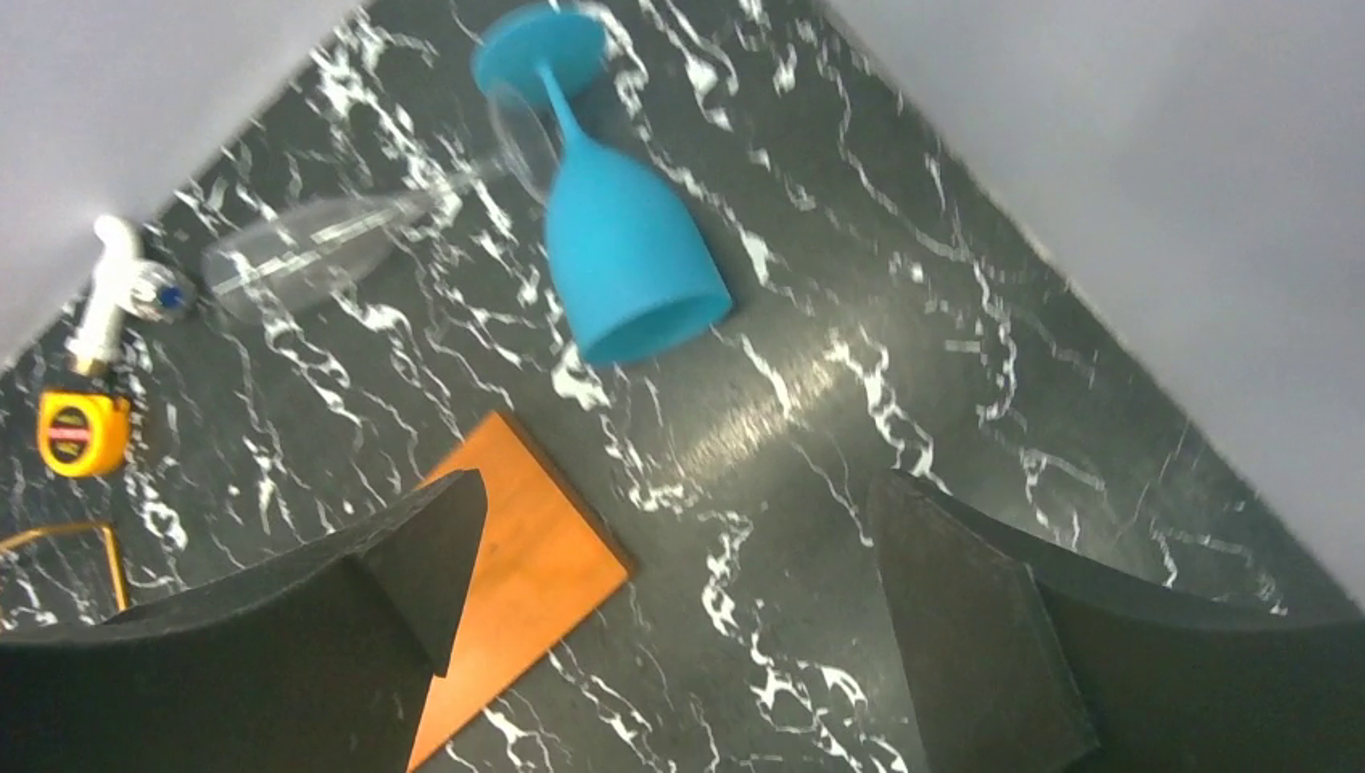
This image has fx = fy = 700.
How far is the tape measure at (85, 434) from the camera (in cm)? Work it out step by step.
True size ≈ 6.1 cm
Edge pixels: (37, 432), (127, 437)
Size in pixels = √((127 − 37)² + (437 − 432)²) = 90 px
Distance = focal length × true size / size in pixels = 700 × 6.1 / 90 = 47.4 cm
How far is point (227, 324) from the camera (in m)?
0.469
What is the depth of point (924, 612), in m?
0.116
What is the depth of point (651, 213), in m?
0.329
